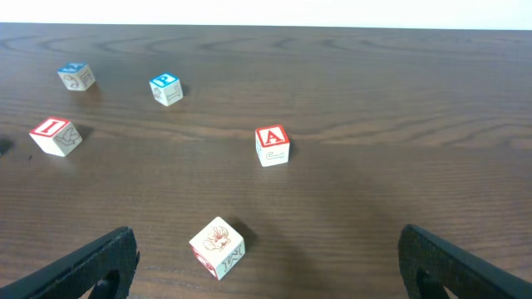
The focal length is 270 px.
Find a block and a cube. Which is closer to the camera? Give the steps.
Block: pixel (219, 248), depth ≈ 20.1 cm
Cube: pixel (272, 142), depth ≈ 27.8 cm
Depths: 20.1 < 27.8
Answer: block
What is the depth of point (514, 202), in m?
0.262
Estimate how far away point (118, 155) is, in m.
0.307
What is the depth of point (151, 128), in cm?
33.8
